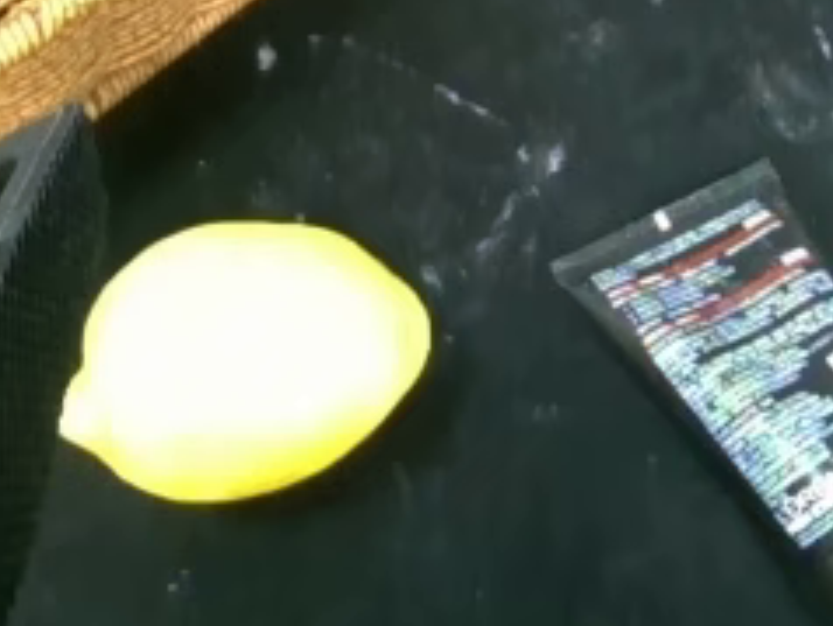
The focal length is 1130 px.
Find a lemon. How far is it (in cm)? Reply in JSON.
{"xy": [257, 337], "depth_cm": 25.6}
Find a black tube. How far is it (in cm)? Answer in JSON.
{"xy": [708, 288], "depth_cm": 31.6}
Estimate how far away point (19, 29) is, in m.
0.258
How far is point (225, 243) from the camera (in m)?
0.265
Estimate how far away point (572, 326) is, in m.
0.322
